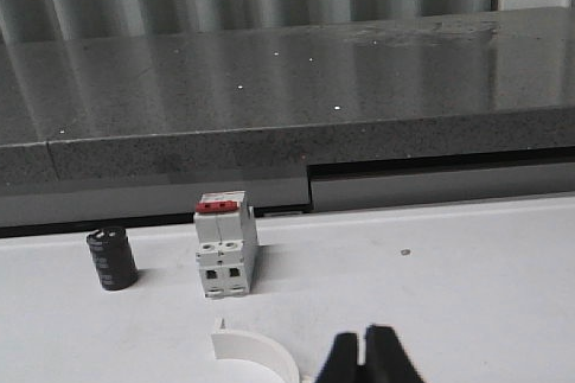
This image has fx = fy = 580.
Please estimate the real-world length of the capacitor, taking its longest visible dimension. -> 5.2 cm
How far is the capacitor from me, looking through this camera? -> 47.2 cm
